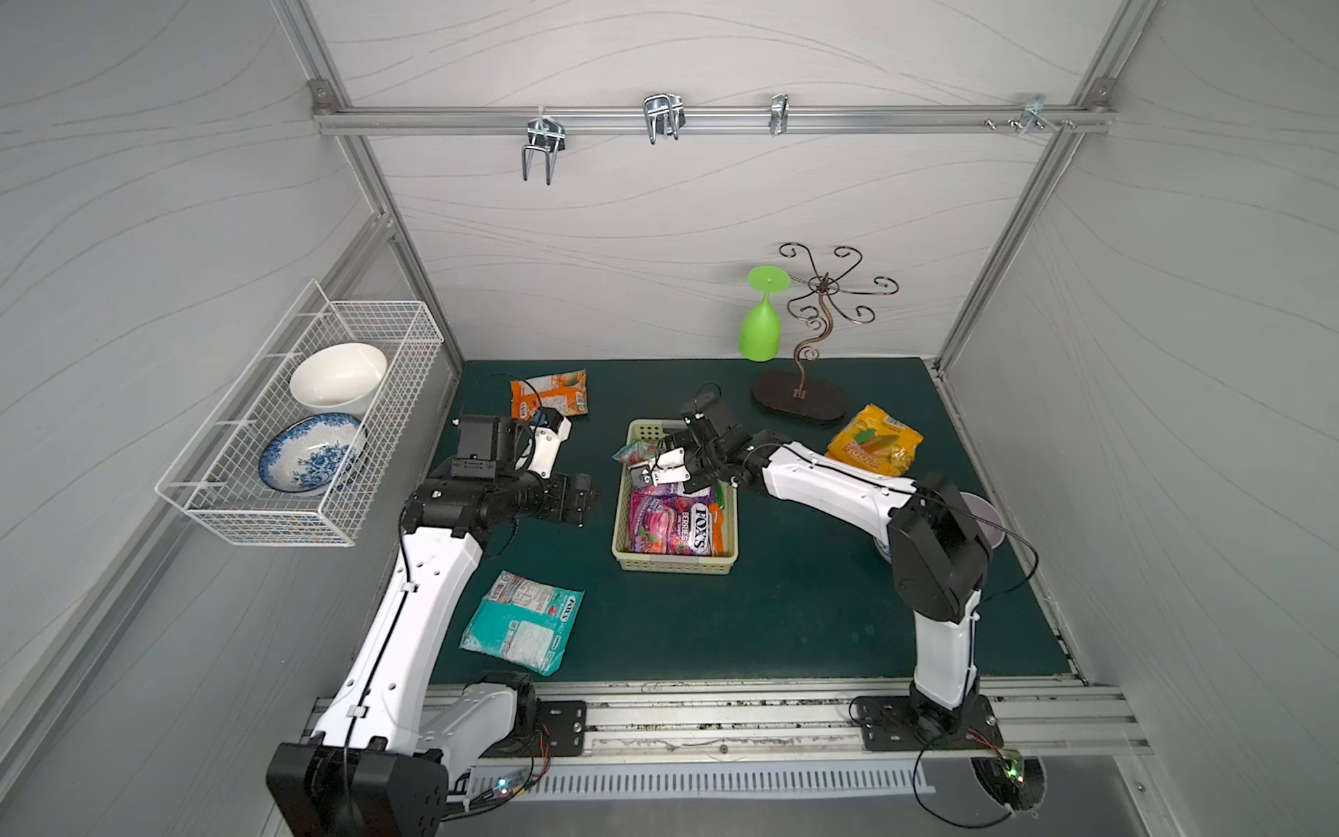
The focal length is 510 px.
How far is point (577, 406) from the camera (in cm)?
113.9
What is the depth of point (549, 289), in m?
1.098
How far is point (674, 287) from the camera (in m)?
1.123
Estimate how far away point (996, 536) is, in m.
0.909
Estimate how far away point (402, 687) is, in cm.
40.3
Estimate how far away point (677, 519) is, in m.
0.913
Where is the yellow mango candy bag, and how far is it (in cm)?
(874, 439), 104.9 cm
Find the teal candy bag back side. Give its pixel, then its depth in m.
(526, 621), 0.830 m
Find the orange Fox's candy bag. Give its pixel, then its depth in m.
(565, 391), 1.163 m
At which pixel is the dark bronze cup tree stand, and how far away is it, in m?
(820, 300), 0.959 m
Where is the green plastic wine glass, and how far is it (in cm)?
(759, 336), 97.9 cm
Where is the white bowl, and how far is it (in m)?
(342, 377), 0.730 m
